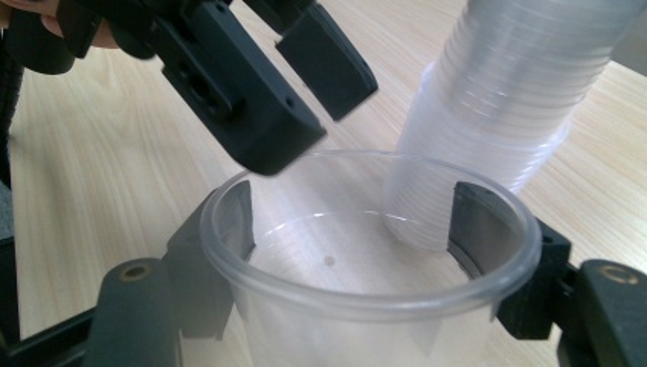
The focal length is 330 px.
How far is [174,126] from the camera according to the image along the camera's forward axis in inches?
10.40

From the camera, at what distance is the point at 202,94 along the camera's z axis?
0.08 m

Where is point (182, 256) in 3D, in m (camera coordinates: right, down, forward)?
(-0.031, 0.016, 0.073)

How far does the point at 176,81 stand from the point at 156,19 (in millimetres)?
14

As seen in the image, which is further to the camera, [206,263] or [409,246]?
[409,246]

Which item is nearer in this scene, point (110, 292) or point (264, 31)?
point (110, 292)

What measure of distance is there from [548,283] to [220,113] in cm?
8.4

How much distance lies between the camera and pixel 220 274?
0.07 m

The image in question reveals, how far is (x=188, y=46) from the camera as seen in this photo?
0.249 feet

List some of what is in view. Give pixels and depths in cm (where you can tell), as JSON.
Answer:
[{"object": "wooden table", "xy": [98, 176], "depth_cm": 22.6}, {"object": "clear plastic cup", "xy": [366, 282]}]

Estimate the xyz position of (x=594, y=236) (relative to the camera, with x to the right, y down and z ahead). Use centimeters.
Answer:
(18.8, 3.7, 22.7)

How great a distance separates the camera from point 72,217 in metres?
0.20

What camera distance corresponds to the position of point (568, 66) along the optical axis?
0.12 metres

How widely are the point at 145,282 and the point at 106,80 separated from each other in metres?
0.30

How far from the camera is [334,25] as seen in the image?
12.8cm

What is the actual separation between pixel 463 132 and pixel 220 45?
109 mm

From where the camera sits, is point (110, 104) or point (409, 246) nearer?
point (409, 246)

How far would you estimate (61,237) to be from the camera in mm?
195
